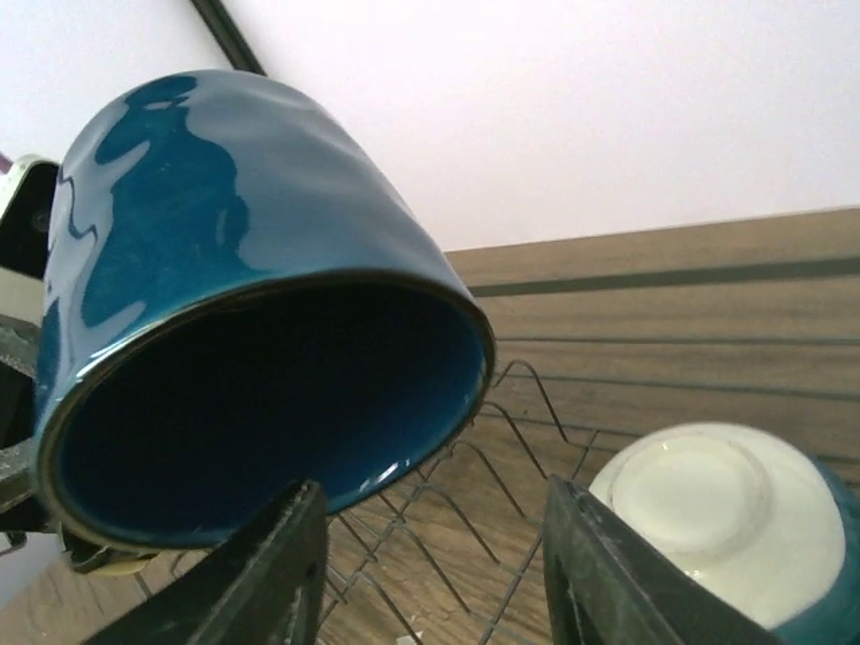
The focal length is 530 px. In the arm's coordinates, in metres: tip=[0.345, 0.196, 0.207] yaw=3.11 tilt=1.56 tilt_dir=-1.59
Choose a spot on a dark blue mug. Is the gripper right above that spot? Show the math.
Dark blue mug: at (258, 328)
Spot straight below the gripper: (436, 511)
Error right in the picture ≈ -0.043 m
Error up in the picture ≈ 0.063 m
Picture right, in the arm's axes = (cos(yaw), sin(yaw)) = (cos(3.11), sin(3.11)) = (-1.000, 0.032)
Picture up, in the arm's axes = (-sin(yaw), cos(yaw)) = (-0.032, -1.000)
Move = error right × picture right + error up × picture up = -0.043 × (-1.000, 0.032) + 0.063 × (-0.032, -1.000) = (0.041, -0.064) m
Target = tip + move = (0.345, 0.196) + (0.041, -0.064) = (0.386, 0.132) m
Distance to move = √(0.041² + (-0.064)²) = 0.076 m
Lined up (within 0.02 m)? 0.076 ≥ 0.02, so no
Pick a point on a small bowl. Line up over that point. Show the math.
Small bowl: at (742, 511)
Spot straight below the gripper: (436, 511)
Error right in the picture ≈ 0.065 m
Error up in the picture ≈ 0.065 m
Picture right, in the arm's axes = (cos(yaw), sin(yaw)) = (cos(3.11), sin(3.11)) = (-1.000, 0.032)
Picture up, in the arm's axes = (-sin(yaw), cos(yaw)) = (-0.032, -1.000)
Move = error right × picture right + error up × picture up = 0.065 × (-1.000, 0.032) + 0.065 × (-0.032, -1.000) = (-0.067, -0.063) m
Target = tip + move = (0.345, 0.196) + (-0.067, -0.063) = (0.278, 0.133) m
Distance to move = √((-0.067)² + (-0.063)²) = 0.092 m
Lined up already (within 0.02 m)? 0.092 ≥ 0.02, so no
